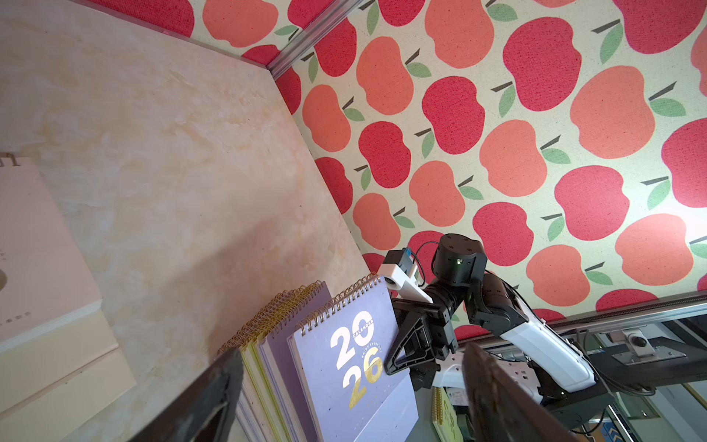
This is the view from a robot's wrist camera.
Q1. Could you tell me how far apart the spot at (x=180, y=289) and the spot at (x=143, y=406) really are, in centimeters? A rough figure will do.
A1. The segment joining the spot at (x=180, y=289) and the spot at (x=143, y=406) has a length of 11 cm.

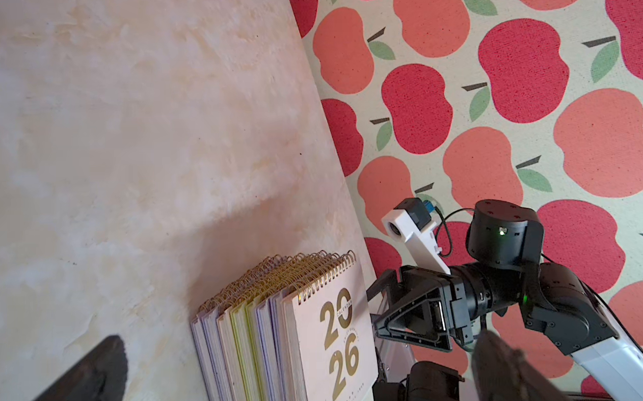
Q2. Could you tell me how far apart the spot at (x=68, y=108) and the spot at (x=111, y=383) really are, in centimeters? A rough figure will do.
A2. The segment joining the spot at (x=68, y=108) and the spot at (x=111, y=383) has a length of 25 cm.

